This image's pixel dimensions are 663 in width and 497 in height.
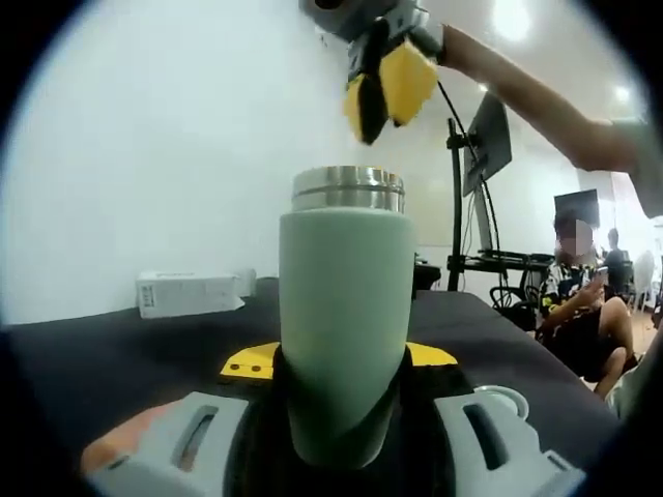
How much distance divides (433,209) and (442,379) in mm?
2409

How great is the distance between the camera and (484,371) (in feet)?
0.564

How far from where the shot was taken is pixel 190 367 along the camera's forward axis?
16.3 centimetres

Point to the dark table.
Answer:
[124, 352]

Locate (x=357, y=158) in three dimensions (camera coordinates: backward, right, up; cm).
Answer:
(-219.0, 22.9, 95.1)

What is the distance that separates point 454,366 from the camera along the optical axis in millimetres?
75

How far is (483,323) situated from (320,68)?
5.111 feet

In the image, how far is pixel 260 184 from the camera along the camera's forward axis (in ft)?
2.259

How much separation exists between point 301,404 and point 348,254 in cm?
7.3

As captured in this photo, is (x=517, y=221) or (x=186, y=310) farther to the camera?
(x=517, y=221)

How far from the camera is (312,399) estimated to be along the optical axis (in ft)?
0.256

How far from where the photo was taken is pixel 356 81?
109 mm

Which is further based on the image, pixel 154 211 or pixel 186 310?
pixel 154 211

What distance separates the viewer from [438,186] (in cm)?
216.9

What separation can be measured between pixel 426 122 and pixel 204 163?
254.7 cm

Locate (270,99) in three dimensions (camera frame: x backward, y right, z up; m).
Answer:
(-0.669, -0.250, 0.567)

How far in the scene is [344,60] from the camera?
1.464m

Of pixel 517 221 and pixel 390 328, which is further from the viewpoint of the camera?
pixel 517 221
